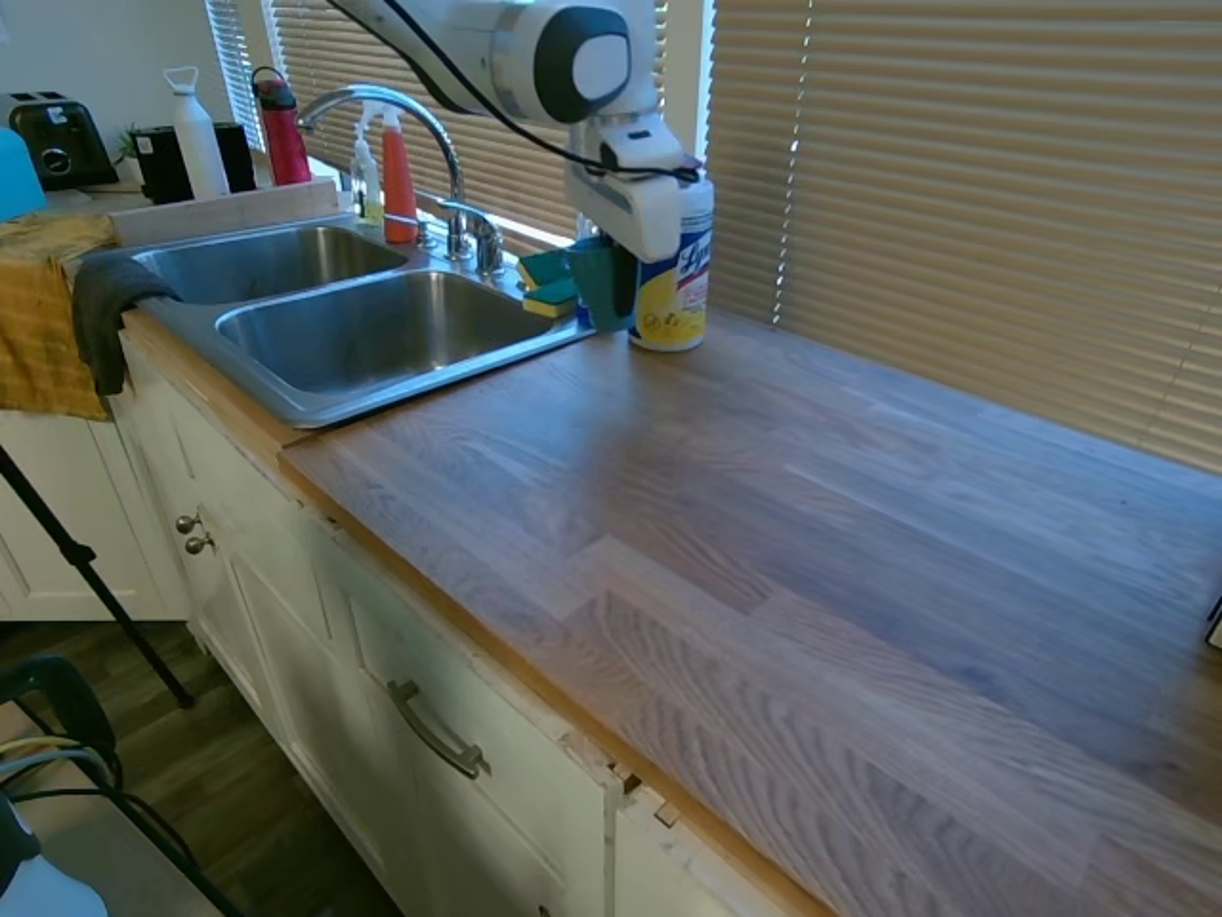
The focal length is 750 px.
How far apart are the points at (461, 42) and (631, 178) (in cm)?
17.5
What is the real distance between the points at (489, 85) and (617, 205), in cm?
17.0
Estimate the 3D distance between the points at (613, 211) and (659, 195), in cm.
7.9
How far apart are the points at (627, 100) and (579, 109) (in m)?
0.08
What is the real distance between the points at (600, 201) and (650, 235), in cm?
10.8
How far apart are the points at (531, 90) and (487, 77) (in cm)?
4.6
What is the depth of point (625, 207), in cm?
71.9
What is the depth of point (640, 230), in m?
0.70
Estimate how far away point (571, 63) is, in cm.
57.9
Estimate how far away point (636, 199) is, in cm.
67.6
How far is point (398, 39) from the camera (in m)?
0.59
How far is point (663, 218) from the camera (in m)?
0.69
